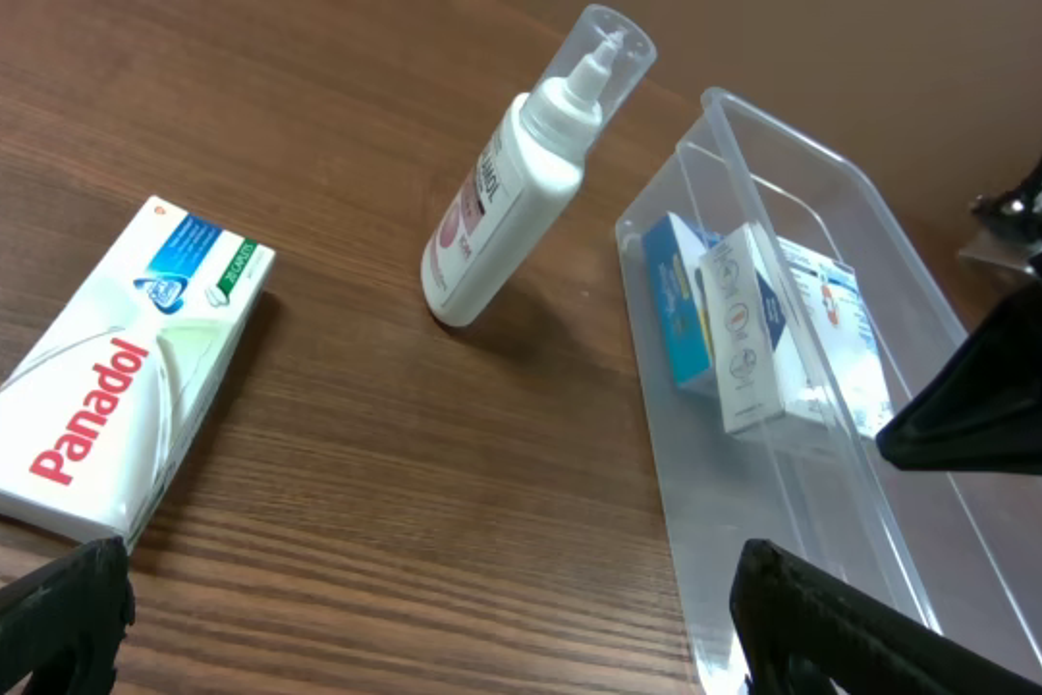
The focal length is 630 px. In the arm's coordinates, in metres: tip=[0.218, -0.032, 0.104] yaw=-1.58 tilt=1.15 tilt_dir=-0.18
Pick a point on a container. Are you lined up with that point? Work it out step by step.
Container: at (929, 537)
Going straight down, the gripper lands: below the image
Offset right in the image ≈ 0.282 m
Offset up in the image ≈ 0.078 m
Image right, in the arm's axes = (cos(yaw), sin(yaw)) = (cos(-1.58), sin(-1.58)) = (-0.009, -1.000)
Image up, in the arm's axes = (-sin(yaw), cos(yaw)) = (1.000, -0.009)
Move = offset right × image right + offset up × image up = 0.282 × (-0.009, -1.000) + 0.078 × (1.000, -0.009) = (0.075, -0.283) m
Target = tip + move = (0.218, -0.032) + (0.075, -0.283) = (0.293, -0.315) m
Length of the move = √(0.075² + (-0.283)²) = 0.293 m
Lined up (within 0.02 m)? 0.293 ≥ 0.02, so no
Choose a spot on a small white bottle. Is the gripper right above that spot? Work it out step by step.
Small white bottle: at (521, 184)
Going straight down, the gripper lands: below the image
Offset right in the image ≈ 0.048 m
Offset up in the image ≈ 0.159 m
Image right, in the arm's axes = (cos(yaw), sin(yaw)) = (cos(-1.58), sin(-1.58)) = (-0.009, -1.000)
Image up, in the arm's axes = (-sin(yaw), cos(yaw)) = (1.000, -0.009)
Move = offset right × image right + offset up × image up = 0.048 × (-0.009, -1.000) + 0.159 × (1.000, -0.009) = (0.159, -0.049) m
Target = tip + move = (0.218, -0.032) + (0.159, -0.049) = (0.377, -0.081) m
Length of the move = √(0.159² + (-0.049)²) = 0.166 m
Lined up (within 0.02 m)? 0.166 ≥ 0.02, so no
